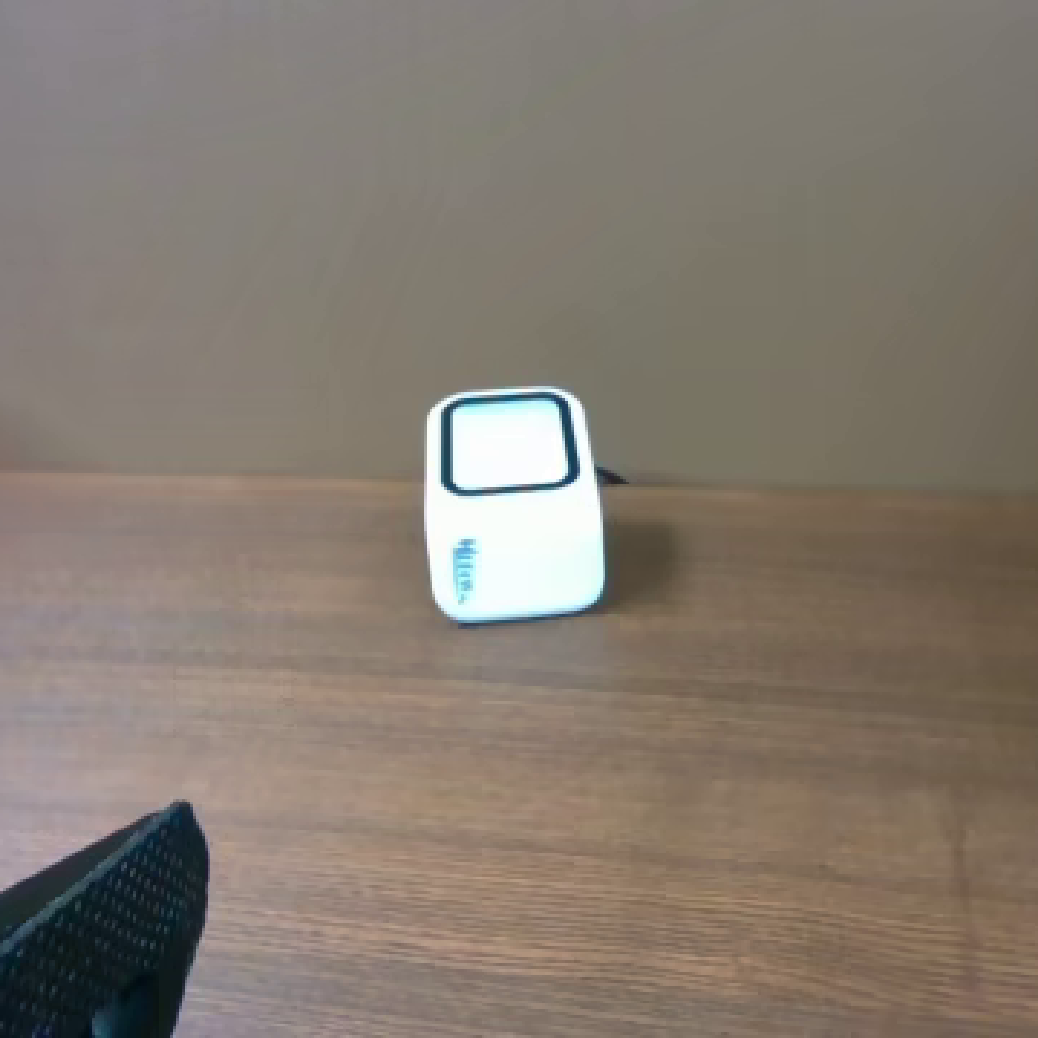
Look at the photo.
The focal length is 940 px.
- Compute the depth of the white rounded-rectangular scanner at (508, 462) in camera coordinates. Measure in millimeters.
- Its depth is about 504 millimeters.
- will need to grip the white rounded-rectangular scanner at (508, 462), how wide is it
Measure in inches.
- 3.5 inches or so.
